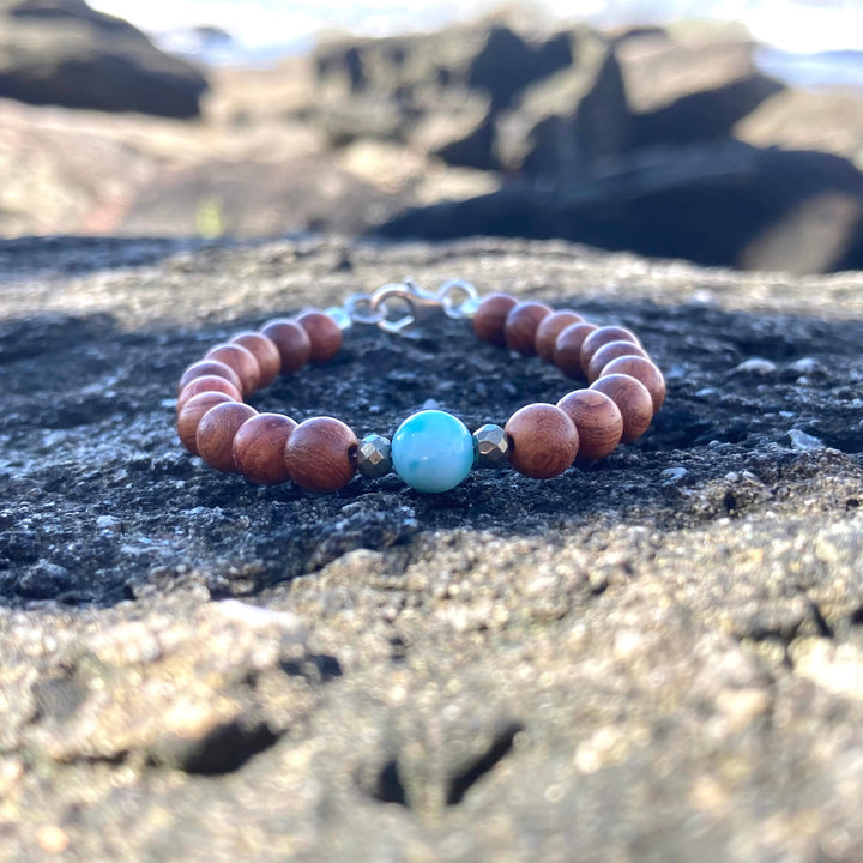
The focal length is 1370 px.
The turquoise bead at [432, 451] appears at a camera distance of 15.3 cm.
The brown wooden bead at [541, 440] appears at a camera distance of 15.7 cm.
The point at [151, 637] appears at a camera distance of 13.4 cm.
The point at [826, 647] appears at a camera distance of 12.6 cm.
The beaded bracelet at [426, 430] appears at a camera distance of 15.4 cm.
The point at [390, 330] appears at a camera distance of 20.4 cm.
